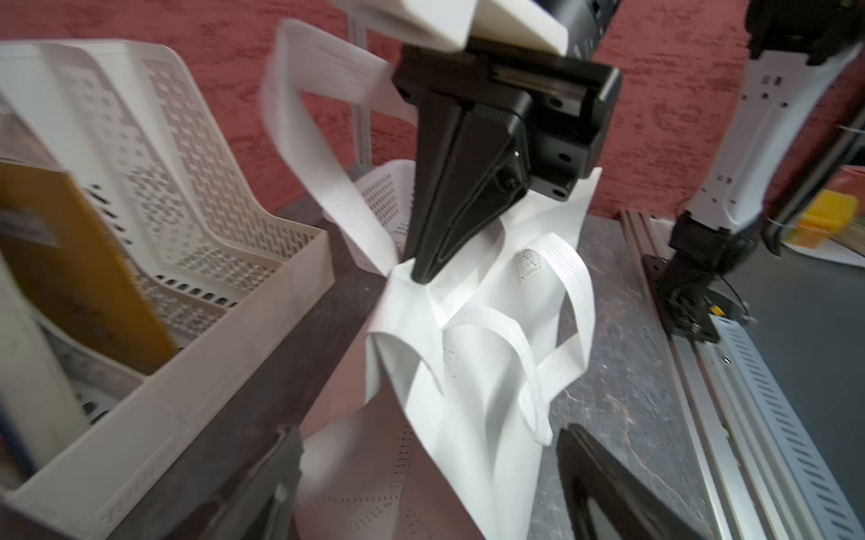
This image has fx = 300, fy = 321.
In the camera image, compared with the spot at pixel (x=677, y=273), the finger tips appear lower.
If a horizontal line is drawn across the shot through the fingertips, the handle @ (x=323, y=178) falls above it.
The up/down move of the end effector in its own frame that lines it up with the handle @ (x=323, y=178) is 6.2 cm up.
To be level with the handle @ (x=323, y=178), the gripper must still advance 6.7 cm.
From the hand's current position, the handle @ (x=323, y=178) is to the left.
